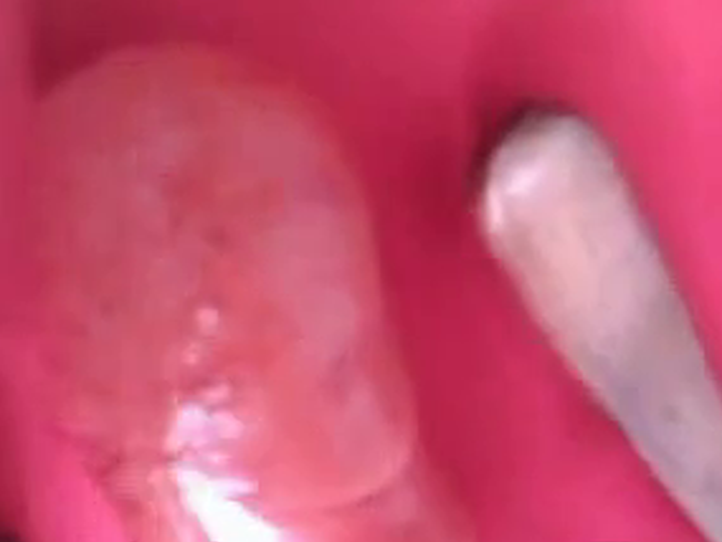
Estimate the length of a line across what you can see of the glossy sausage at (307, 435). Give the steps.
Real span ≈ 2.6 cm
Opposite edges: (117, 506), (412, 397)
Span in pixels = √((412 - 117)² + (506 - 397)²) = 314 px
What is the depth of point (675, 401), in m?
0.126
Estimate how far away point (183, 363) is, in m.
0.091
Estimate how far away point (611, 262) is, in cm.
11.2
